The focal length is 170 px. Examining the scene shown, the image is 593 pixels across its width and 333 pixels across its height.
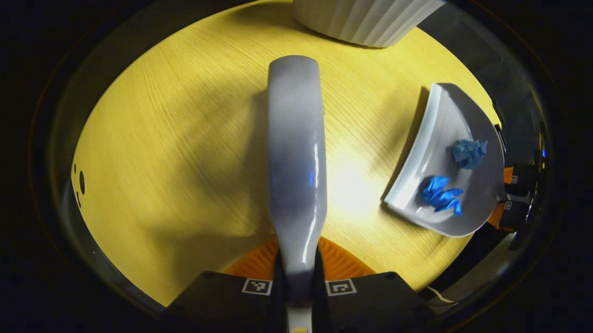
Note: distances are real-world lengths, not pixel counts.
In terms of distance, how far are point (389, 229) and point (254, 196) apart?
6.56 inches

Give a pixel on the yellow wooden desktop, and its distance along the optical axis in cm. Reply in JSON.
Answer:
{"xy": [176, 144], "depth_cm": 15.0}

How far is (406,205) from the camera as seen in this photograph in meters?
0.17

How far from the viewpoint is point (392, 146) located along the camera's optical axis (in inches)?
6.61

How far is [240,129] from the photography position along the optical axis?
15.3 centimetres

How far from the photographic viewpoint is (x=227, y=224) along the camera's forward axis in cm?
15.5

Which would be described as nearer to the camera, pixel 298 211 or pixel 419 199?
pixel 298 211

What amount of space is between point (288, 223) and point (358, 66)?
0.692 ft

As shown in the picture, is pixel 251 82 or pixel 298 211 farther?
pixel 251 82

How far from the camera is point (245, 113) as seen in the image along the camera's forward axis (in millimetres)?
153

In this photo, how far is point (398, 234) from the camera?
171 millimetres

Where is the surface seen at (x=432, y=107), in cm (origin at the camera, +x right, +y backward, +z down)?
(19.7, -16.5, -9.6)

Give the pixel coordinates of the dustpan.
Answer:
[451,166]

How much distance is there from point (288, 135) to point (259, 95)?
0.10 m

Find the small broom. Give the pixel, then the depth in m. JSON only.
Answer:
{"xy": [297, 155], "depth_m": 0.090}

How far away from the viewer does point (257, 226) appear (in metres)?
0.16

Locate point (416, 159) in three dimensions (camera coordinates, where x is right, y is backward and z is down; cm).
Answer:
(14.8, -16.8, -0.9)

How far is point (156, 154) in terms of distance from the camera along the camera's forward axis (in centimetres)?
14.8

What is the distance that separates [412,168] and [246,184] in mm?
191

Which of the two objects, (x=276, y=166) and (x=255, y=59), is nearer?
(x=276, y=166)

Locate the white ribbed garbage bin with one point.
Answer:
[361,7]
